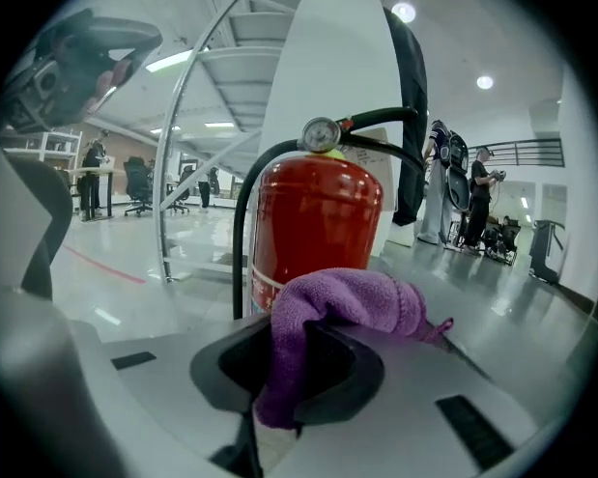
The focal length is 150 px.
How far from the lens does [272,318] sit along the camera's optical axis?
87 mm

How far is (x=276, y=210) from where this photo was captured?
108mm

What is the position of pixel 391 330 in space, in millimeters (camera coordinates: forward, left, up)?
(79, -62, -61)

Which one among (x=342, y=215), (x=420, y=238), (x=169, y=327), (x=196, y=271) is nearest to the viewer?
(x=342, y=215)

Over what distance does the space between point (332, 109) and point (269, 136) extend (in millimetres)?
114

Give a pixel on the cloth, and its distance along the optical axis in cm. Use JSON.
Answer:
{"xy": [344, 301], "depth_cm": 8.3}

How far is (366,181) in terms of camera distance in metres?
0.106

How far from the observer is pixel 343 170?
0.329ft

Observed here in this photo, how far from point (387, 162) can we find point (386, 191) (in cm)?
4.2

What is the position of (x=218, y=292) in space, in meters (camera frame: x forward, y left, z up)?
(0.506, 0.313, -0.209)

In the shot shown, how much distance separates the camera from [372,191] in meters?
0.108

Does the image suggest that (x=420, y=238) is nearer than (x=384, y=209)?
No

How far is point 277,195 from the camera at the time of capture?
0.106m

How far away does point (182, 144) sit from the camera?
1.380 ft

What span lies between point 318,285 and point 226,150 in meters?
0.500

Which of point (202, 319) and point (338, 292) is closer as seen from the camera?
point (338, 292)

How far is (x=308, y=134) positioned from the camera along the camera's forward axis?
0.396 ft

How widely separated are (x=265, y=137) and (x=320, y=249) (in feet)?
0.630
